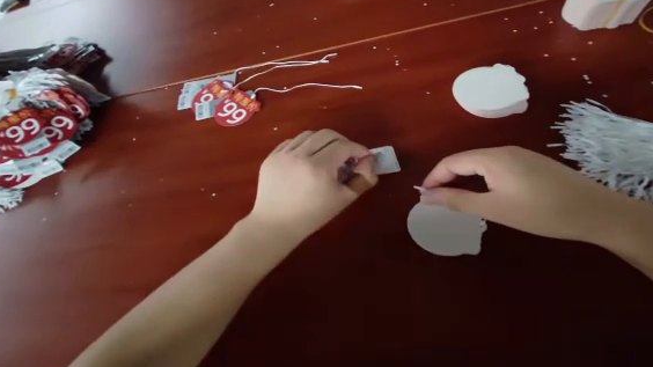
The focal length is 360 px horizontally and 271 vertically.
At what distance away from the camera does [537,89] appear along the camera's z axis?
367mm

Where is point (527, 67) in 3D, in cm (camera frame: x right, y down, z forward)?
(22.7, -16.8, 37.5)

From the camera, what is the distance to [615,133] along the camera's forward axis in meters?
0.33

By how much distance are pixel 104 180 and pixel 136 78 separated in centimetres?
24.0

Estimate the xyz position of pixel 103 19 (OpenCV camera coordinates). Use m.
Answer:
(-0.523, -0.493, 0.742)

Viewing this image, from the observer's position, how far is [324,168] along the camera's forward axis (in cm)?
31.8

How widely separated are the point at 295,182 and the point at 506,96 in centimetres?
24.2

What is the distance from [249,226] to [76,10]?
3.144 feet

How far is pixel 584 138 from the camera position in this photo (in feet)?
1.11

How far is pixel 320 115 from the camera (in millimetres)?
444

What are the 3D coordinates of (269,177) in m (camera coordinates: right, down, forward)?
(-0.053, -0.010, 0.353)

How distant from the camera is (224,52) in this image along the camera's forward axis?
548 mm

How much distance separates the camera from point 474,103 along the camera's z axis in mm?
365

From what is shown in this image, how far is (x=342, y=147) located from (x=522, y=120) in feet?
0.64

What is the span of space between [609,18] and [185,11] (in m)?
0.69

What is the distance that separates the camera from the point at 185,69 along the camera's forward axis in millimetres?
567

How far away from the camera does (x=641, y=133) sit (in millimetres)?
321
